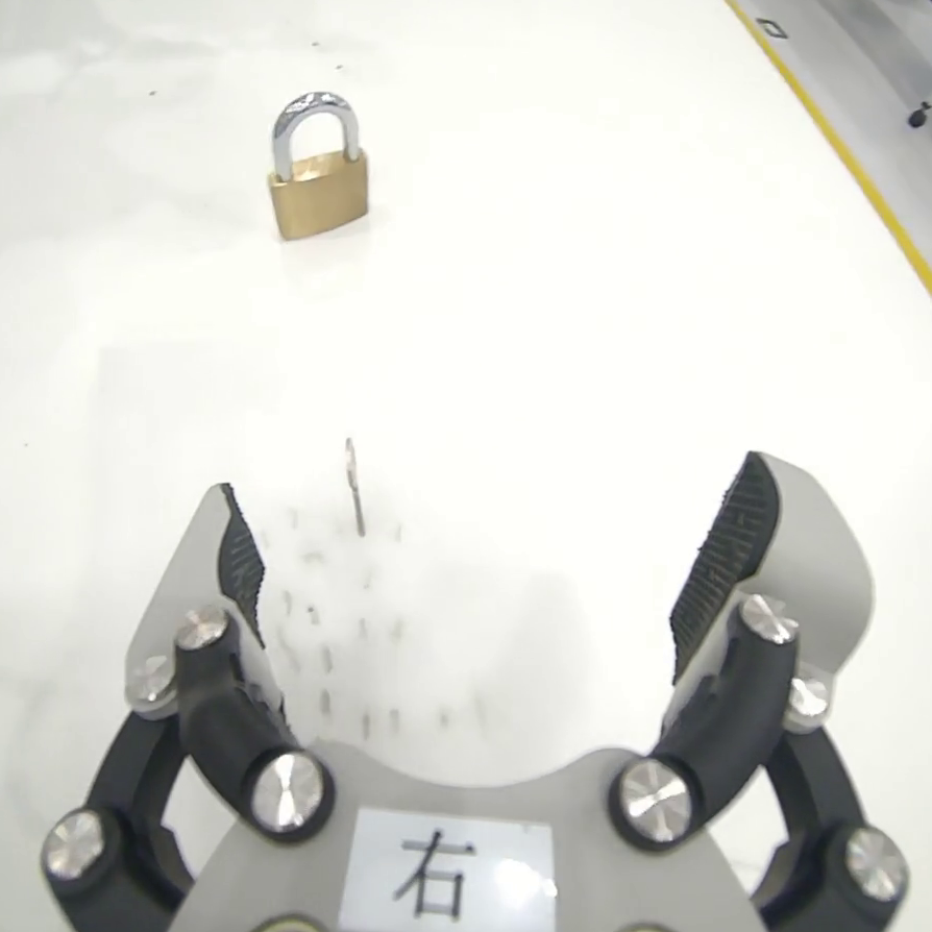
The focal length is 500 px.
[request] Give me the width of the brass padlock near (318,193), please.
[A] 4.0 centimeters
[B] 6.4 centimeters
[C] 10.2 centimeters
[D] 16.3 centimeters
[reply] A
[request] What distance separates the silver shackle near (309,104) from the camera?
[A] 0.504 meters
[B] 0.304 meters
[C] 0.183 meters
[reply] C
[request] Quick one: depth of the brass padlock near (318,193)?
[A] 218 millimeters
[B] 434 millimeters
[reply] A
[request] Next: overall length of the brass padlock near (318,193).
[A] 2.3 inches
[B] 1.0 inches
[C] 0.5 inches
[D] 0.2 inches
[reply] A
